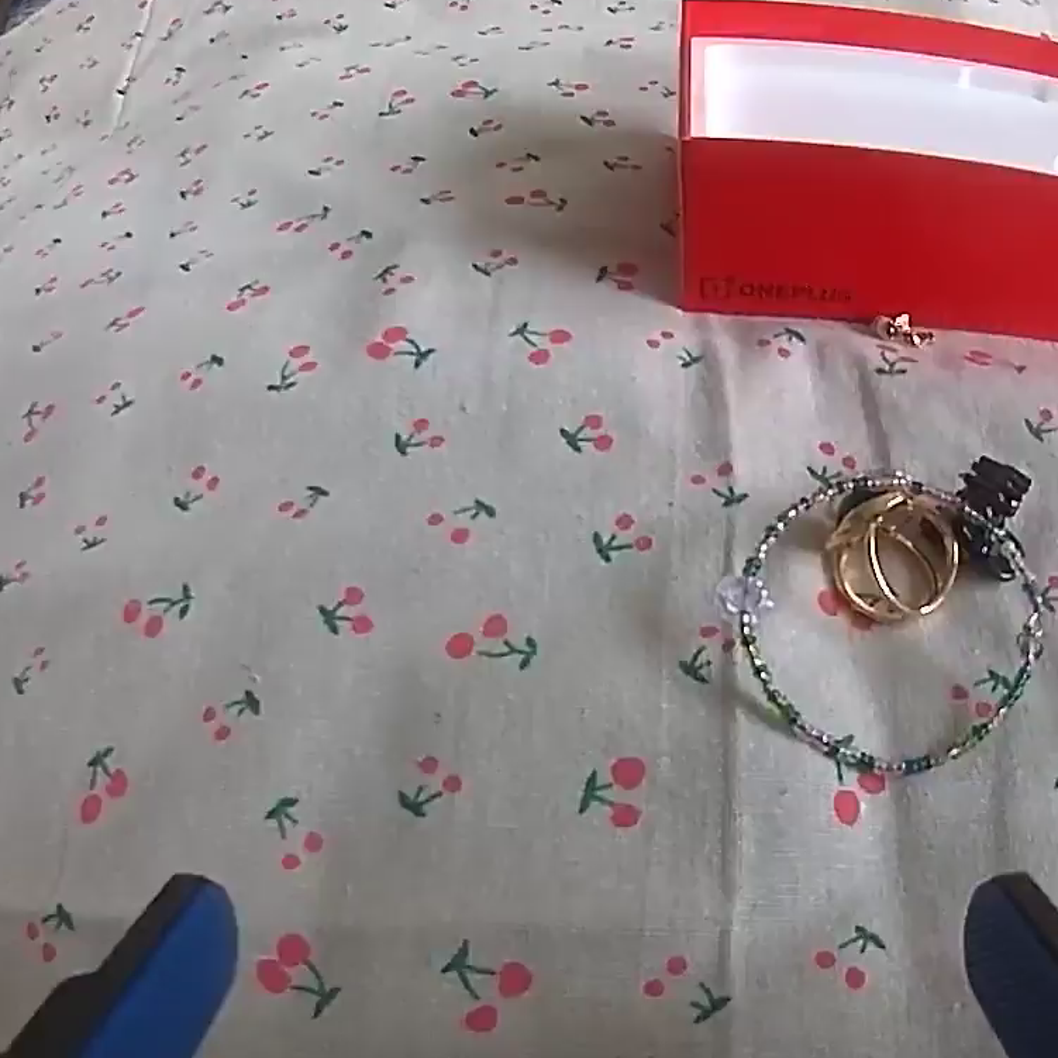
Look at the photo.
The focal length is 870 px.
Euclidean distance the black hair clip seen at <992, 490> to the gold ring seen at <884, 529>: 0.025m
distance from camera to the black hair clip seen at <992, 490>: 0.168m
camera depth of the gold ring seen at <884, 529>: 0.176m
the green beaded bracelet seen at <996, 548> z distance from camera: 0.172m
